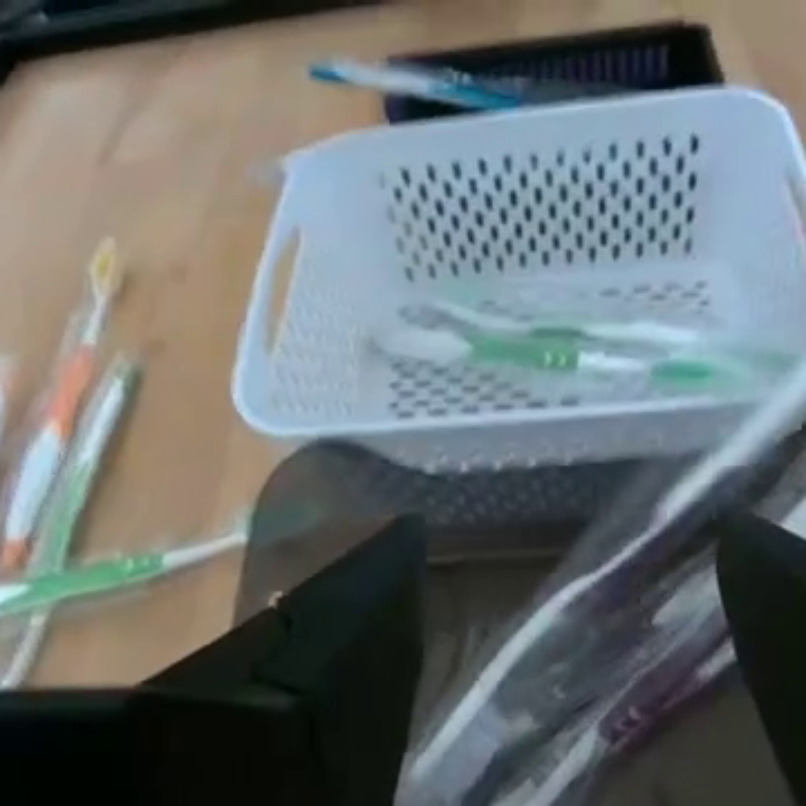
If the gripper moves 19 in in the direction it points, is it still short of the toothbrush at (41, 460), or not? No.
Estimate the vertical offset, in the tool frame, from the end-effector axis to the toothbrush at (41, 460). The TCP, moving up or down in the gripper's own frame to center on the toothbrush at (41, 460), needs to go 3.1 in down.
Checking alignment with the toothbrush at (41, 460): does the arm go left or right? For alignment with the toothbrush at (41, 460), the direction of travel is left.
